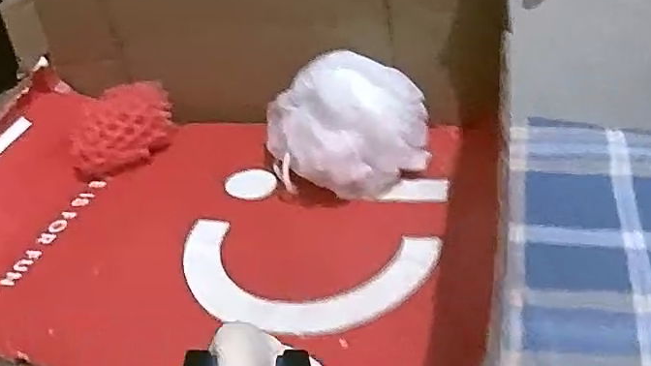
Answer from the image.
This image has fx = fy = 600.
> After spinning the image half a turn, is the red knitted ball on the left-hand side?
no
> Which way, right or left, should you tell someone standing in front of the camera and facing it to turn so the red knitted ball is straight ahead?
right
